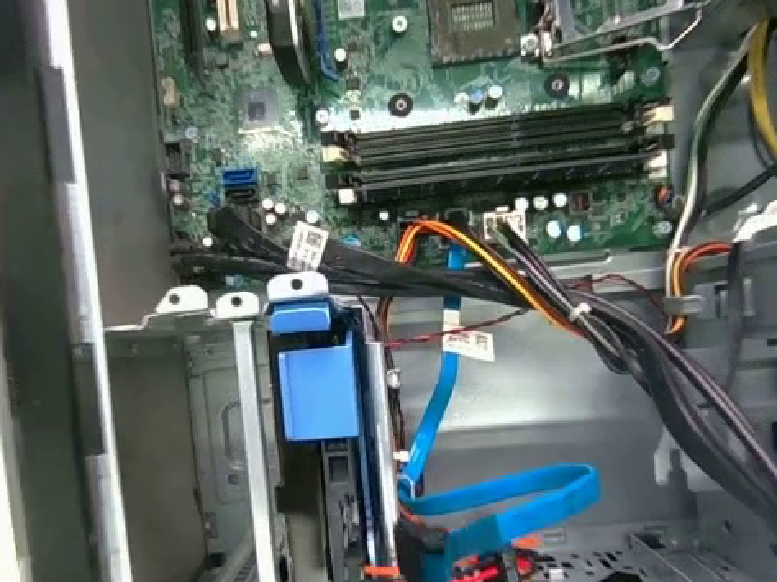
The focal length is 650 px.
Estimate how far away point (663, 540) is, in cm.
32.9
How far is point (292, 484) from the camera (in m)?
0.195
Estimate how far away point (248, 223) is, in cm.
27.2
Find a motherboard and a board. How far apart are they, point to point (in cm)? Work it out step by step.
Motherboard: at (351, 99), depth ~ 32.1 cm
Board: at (235, 115), depth ~ 32.7 cm
Offset in the image plane ~ 5.9 cm
Depth offset = 32.7 - 32.1 = 0.6 cm
Total distance = sqrt(offset in the image plane**2 + depth offset**2) = sqrt(5.9**2 + 0.6**2) = 5.9 cm
